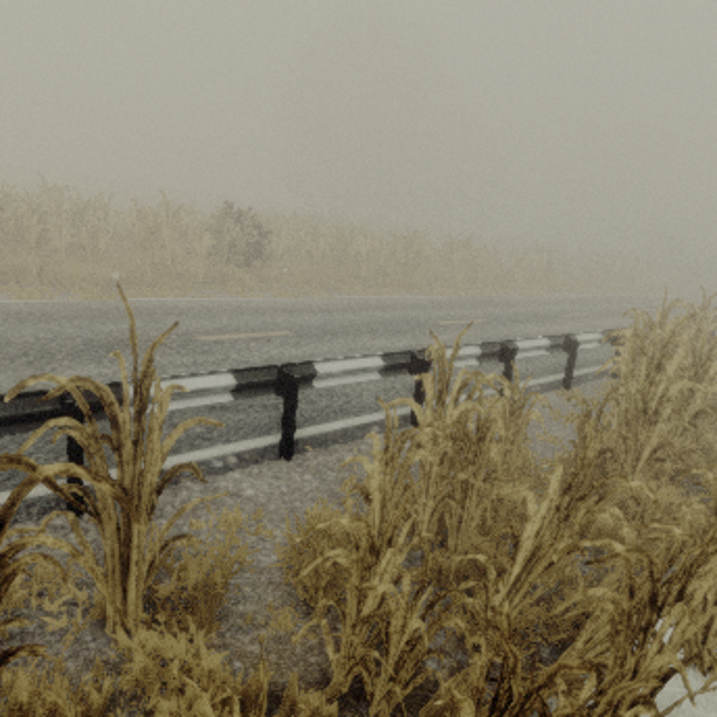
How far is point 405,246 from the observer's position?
2286 centimetres

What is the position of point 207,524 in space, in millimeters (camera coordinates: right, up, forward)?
(-1172, -1343, 5560)

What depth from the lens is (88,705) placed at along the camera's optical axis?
3.30 m

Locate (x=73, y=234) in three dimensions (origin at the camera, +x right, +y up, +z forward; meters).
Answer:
(-6.68, 2.93, 17.83)

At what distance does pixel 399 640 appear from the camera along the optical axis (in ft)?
11.3

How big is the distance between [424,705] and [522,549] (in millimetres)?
1074

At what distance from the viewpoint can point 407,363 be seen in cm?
822

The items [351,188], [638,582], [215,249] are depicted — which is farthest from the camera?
[351,188]

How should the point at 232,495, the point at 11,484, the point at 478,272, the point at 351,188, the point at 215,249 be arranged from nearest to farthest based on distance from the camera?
the point at 11,484 < the point at 232,495 < the point at 215,249 < the point at 478,272 < the point at 351,188

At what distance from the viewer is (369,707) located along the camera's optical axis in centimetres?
361

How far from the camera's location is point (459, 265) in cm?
2539

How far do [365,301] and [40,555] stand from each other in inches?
588

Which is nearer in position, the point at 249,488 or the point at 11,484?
the point at 11,484

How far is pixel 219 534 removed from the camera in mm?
5408

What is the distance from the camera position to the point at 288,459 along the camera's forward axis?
686 cm

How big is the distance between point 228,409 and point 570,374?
19.7 ft

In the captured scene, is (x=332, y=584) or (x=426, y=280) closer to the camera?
(x=332, y=584)

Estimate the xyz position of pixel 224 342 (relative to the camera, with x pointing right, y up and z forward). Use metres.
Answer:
(-1.93, 0.21, 10.53)

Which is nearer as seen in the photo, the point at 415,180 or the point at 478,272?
the point at 478,272

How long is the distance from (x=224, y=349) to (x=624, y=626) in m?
7.87
